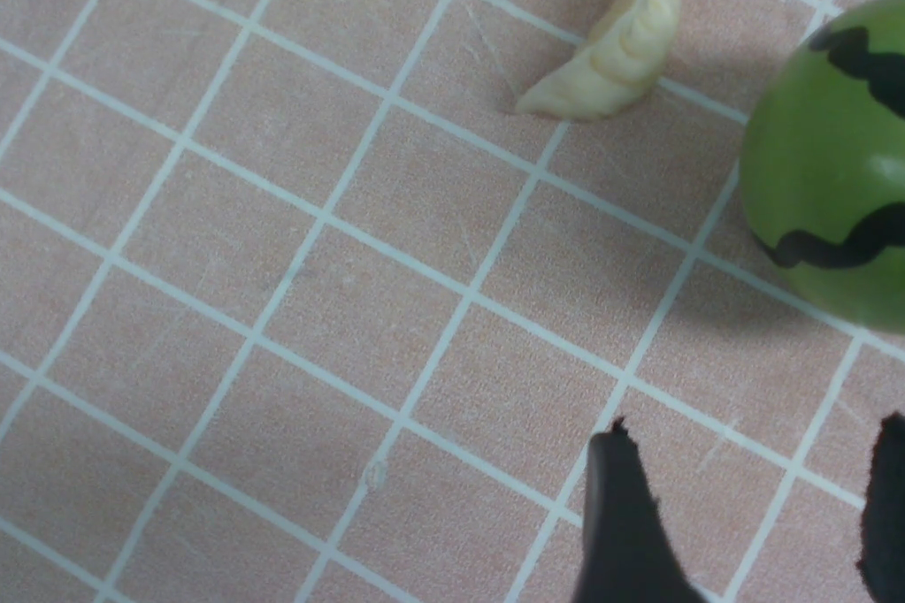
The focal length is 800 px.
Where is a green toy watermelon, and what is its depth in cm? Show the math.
Location: (865, 140)
Edge pixels: (862, 5), (862, 325)
Apparent span = 325 - 5 = 320 px
Actual span ≈ 6.8 cm
Depth = focal length * actual span / apparent span = 800 * 6.8 / 320 = 17.0 cm
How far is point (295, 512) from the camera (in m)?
0.22
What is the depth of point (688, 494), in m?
0.21
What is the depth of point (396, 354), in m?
0.22
